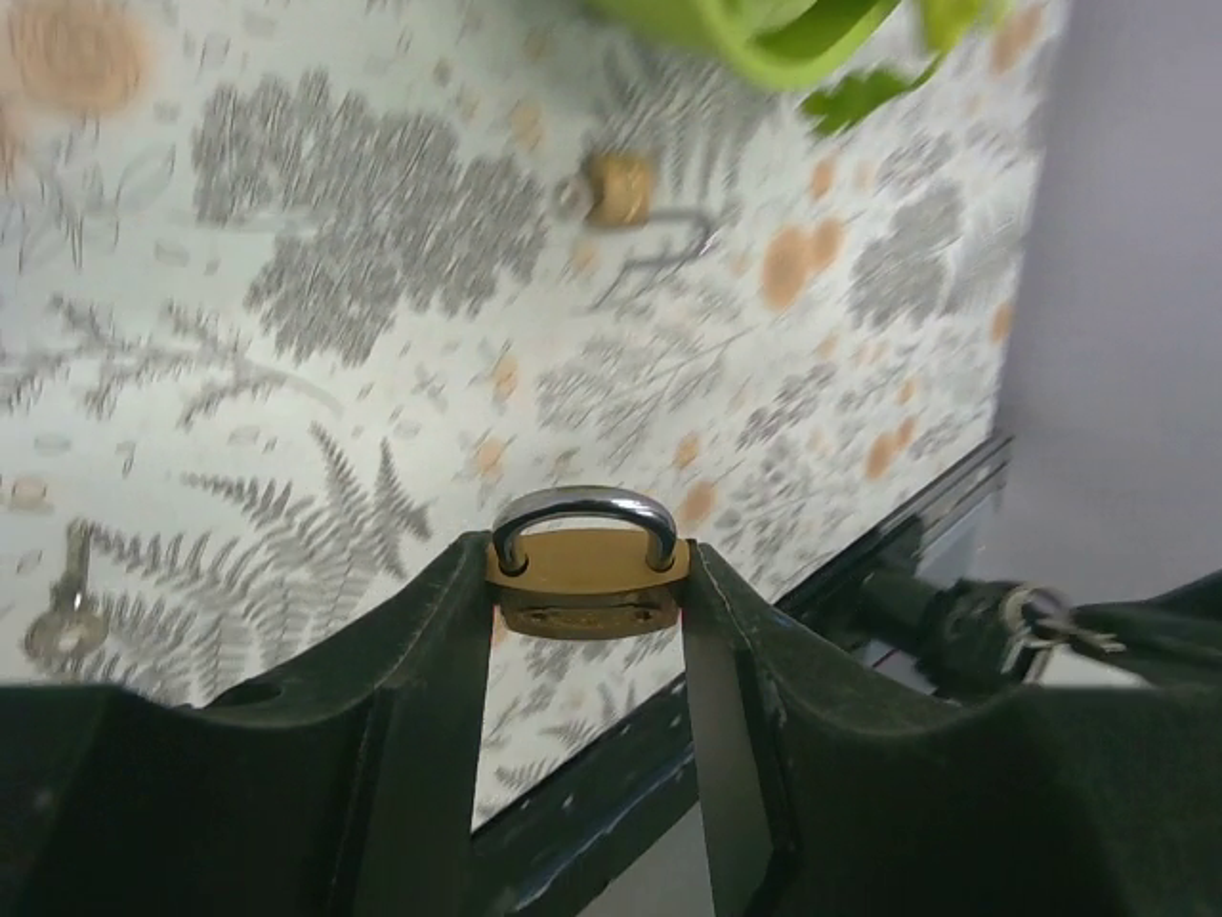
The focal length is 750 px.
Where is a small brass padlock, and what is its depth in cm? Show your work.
Position in the image: (569, 583)
Opposite edges: (487, 563), (688, 563)
Apparent size = 688 − 487 = 201 px
Actual size ≈ 3.6 cm
Distance from the camera = focal length × actual size ÷ apparent size = 750 × 3.6 ÷ 201 = 13.4 cm
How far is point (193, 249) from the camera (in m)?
0.215
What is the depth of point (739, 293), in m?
0.398
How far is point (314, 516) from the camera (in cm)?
26.7
